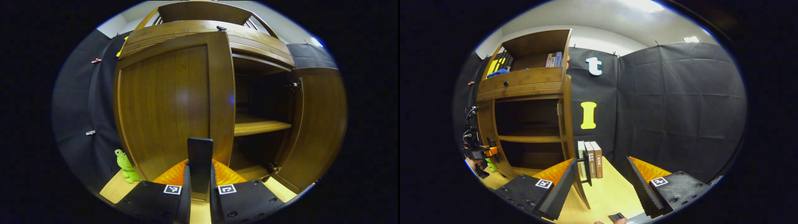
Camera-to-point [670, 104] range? 68.4 centimetres
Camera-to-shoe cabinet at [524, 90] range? 33.2 centimetres
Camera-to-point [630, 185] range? 44.3 centimetres
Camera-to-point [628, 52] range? 129.4 centimetres
